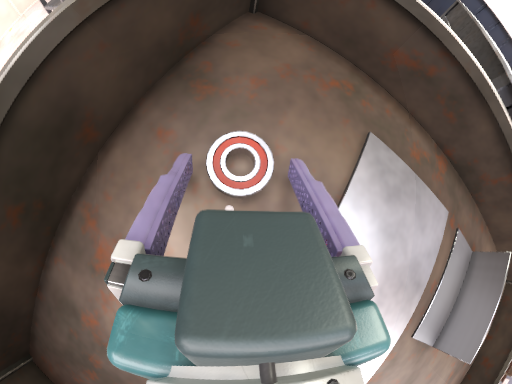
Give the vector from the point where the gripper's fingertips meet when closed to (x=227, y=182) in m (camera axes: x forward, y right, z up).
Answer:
(0.010, -0.013, -0.014)

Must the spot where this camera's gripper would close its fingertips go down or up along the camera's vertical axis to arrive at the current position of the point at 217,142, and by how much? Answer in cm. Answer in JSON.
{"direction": "up", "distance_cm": 2.2}

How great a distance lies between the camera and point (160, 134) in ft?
0.624

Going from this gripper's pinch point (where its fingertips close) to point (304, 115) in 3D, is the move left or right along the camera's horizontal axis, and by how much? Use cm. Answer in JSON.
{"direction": "right", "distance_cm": 6.7}

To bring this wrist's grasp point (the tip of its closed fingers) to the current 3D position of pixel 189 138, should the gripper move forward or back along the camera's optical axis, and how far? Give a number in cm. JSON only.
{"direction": "forward", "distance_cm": 2.7}

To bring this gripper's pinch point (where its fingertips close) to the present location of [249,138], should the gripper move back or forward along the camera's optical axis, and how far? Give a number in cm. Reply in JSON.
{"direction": "forward", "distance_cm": 1.9}

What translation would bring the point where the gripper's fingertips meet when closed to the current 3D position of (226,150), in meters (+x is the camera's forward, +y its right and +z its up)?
(0.013, -0.014, 0.015)

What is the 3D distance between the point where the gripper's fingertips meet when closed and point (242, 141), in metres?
0.029

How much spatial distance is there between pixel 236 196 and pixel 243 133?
2.32 inches

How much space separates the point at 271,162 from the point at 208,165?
2.23 inches

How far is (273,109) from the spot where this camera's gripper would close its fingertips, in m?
0.086

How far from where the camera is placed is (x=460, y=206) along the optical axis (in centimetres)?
23.6

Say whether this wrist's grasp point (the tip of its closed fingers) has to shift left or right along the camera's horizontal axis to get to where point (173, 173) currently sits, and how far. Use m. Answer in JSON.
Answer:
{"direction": "left", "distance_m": 0.042}

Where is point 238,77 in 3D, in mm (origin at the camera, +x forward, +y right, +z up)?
(211, -20, 134)

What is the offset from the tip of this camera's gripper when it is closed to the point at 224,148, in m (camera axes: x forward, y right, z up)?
(0.014, -0.016, 0.017)

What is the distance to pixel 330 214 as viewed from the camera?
0.345 feet

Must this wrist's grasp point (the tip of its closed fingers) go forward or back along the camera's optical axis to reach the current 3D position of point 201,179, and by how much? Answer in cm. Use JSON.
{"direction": "forward", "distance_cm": 2.2}

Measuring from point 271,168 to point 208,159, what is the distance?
57mm

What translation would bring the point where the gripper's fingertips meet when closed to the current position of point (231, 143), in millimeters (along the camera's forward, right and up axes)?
(15, -10, 22)

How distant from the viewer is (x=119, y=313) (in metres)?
0.040
